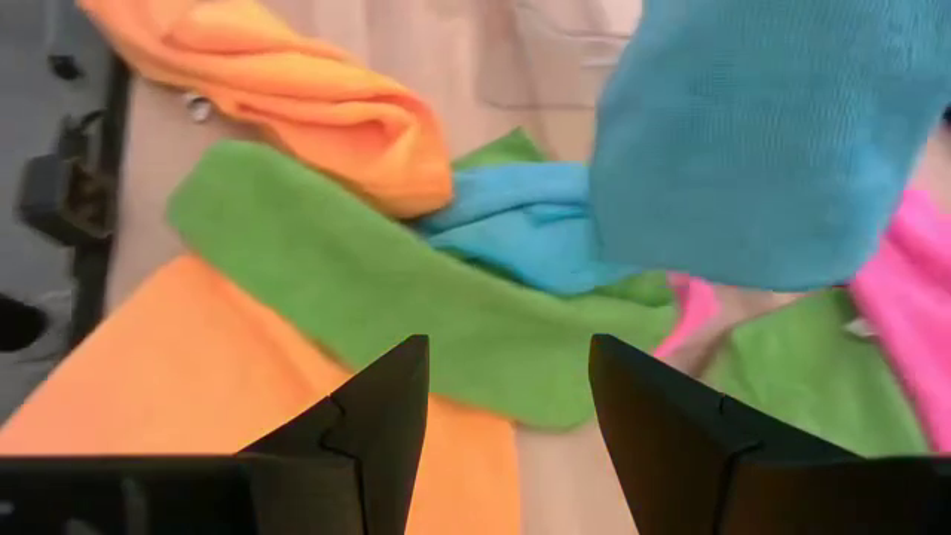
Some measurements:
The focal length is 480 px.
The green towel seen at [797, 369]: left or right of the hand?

Right.

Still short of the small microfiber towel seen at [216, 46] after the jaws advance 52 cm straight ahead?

Nope.

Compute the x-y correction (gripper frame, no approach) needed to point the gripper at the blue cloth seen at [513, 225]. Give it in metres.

Right 0.017 m / down 0.027 m.

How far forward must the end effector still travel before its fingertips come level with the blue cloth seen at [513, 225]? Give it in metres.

0.207 m.

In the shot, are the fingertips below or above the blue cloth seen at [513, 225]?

Below.

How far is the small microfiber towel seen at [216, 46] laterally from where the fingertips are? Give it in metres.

Left 0.203 m.

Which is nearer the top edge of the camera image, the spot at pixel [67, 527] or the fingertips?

The fingertips.

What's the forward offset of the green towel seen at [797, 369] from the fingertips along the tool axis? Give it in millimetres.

195 mm.

